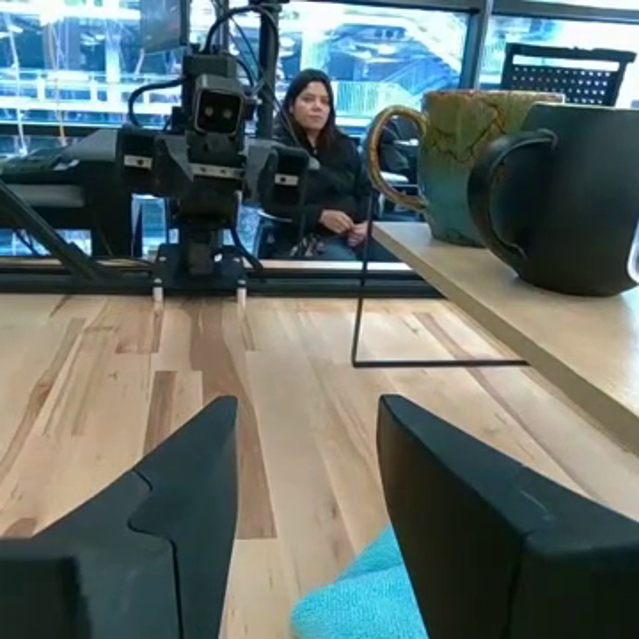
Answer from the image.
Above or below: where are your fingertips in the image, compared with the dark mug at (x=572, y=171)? below
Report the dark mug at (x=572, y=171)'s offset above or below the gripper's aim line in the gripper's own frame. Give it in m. 0.022 up
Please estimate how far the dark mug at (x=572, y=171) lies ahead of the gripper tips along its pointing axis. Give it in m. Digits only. 0.226
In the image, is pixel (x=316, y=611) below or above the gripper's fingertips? below
